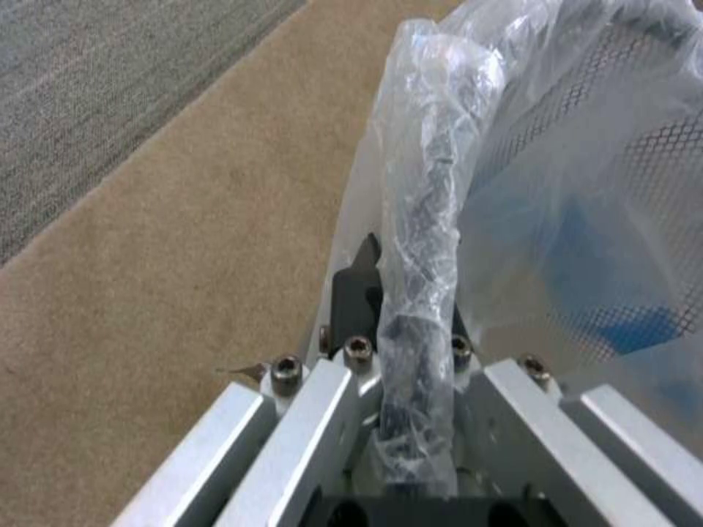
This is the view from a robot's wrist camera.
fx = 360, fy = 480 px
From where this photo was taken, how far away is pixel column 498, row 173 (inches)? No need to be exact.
Roughly 7 inches from the viewpoint.

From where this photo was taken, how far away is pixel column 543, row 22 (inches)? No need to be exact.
Roughly 5 inches from the viewpoint.

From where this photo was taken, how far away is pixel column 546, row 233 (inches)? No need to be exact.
Roughly 8 inches from the viewpoint.

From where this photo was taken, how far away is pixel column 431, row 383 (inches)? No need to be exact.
Roughly 4 inches from the viewpoint.

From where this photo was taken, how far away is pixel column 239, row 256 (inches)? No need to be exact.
Roughly 18 inches from the viewpoint.

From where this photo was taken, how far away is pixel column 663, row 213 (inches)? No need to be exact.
Roughly 6 inches from the viewpoint.

